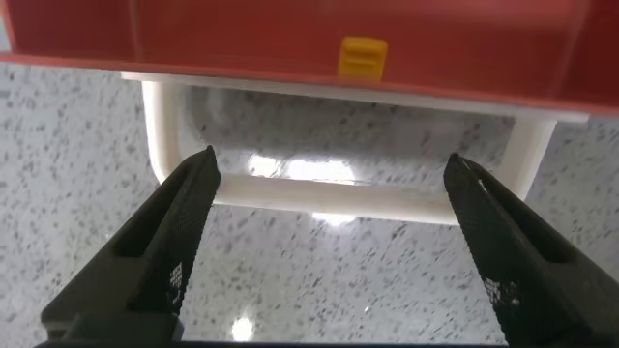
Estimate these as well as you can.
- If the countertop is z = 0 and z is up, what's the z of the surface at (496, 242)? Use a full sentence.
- The surface at (496, 242) is 7.7 cm above the countertop.
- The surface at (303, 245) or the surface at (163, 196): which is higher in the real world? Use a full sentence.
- The one that's higher is the surface at (163, 196).
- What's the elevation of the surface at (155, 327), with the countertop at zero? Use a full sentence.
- Relative to the countertop, the height of the surface at (155, 327) is 11.0 cm.
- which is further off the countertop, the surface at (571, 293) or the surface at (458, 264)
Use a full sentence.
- Of the surface at (571, 293) and the surface at (458, 264), the surface at (571, 293) is higher.
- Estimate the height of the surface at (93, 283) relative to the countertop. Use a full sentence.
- Relative to the countertop, the height of the surface at (93, 283) is 10.0 cm.
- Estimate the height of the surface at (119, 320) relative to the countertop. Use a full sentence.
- The surface at (119, 320) is 10.9 cm above the countertop.
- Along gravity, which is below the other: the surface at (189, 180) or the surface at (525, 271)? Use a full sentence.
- The one that's lower is the surface at (189, 180).
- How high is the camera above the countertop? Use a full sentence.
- The lens's height over the countertop is 15.5 cm.
